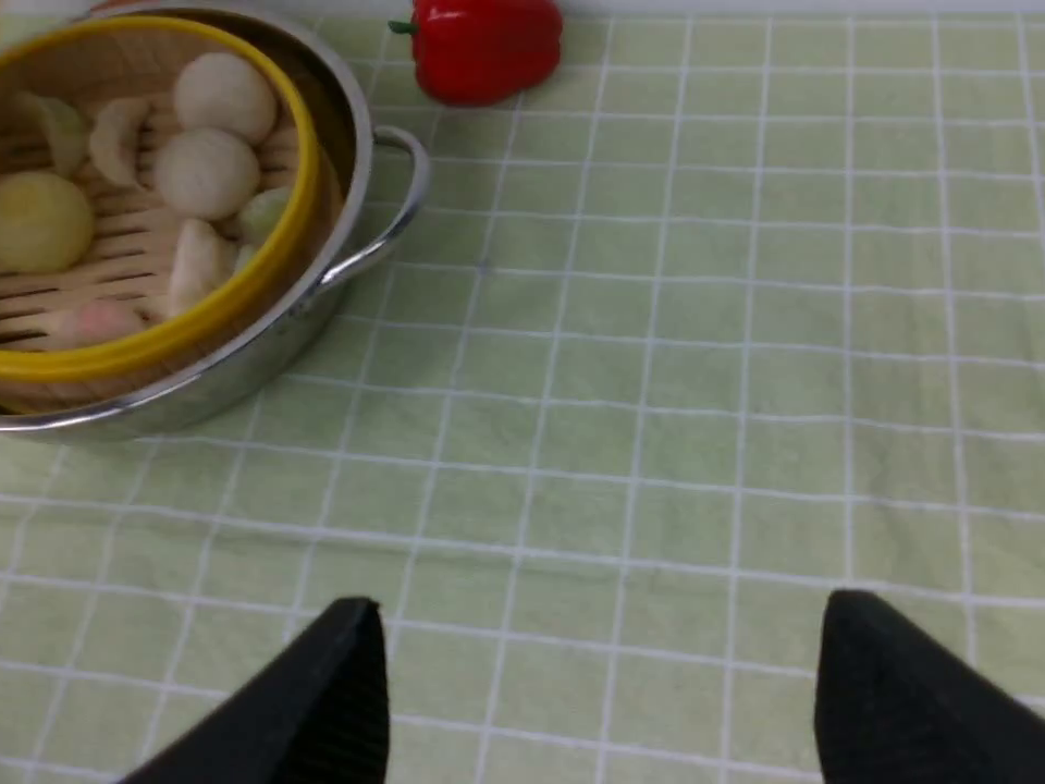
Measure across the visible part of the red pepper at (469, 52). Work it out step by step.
True size ≈ 8.9 cm
Endpoints: (413, 52), (560, 52)
Apparent size = 560 - 413 = 147 px
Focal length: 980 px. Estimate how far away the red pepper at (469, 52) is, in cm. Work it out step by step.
Depth = focal length · true size / apparent size = 980 · 8.9 / 147 = 59.3 cm
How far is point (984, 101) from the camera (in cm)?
55.5
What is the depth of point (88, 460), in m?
0.503
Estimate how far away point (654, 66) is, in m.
0.601
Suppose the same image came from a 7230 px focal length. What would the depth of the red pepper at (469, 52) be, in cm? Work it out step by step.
Depth = focal length · true size / apparent size = 7230 · 8.9 / 147 = 437.7 cm
